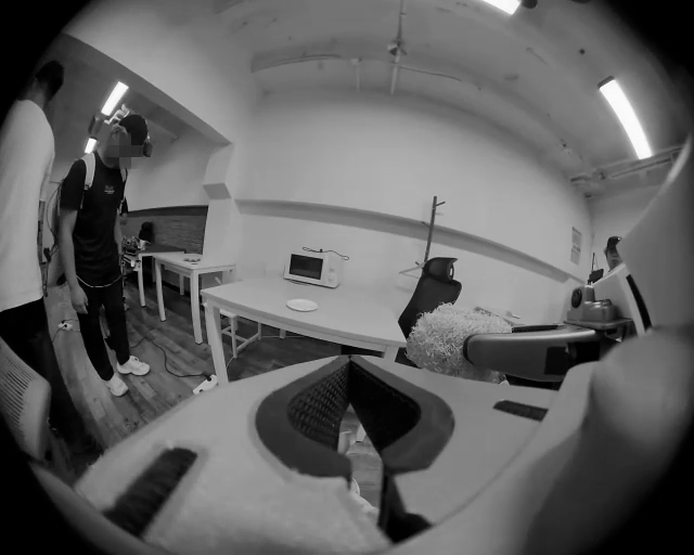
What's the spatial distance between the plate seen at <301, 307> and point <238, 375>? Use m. 0.93 meters.
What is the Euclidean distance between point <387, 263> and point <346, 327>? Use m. 1.13 meters.
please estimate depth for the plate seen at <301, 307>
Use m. 0.74 meters.
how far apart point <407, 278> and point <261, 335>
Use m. 1.68 meters.
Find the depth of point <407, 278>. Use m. 1.63 meters.
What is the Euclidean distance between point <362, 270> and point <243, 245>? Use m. 1.44 meters.
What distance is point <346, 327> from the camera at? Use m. 0.63 meters.
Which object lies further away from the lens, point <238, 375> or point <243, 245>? Point <243, 245>.
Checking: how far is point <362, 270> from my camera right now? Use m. 1.66 meters.
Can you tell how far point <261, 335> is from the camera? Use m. 1.62 meters.
